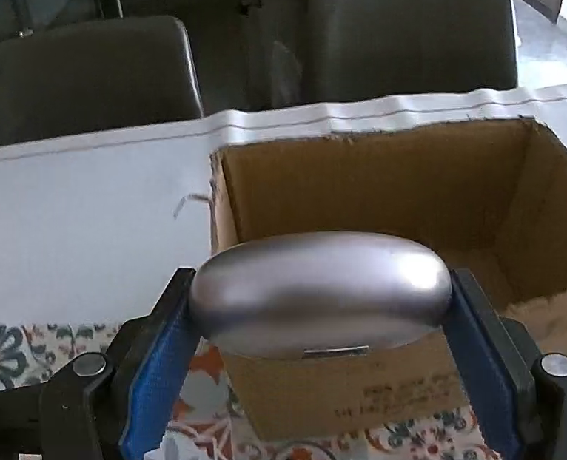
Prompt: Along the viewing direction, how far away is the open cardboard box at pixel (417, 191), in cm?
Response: approximately 31.2 cm

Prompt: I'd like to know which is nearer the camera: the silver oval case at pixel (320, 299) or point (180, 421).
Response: the silver oval case at pixel (320, 299)

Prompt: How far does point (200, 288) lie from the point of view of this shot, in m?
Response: approximately 0.102 m

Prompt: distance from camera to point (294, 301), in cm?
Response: approximately 9.8 cm

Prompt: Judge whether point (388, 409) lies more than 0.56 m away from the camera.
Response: no

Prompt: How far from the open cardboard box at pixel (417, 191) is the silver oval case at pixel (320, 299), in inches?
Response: approximately 9.2 in

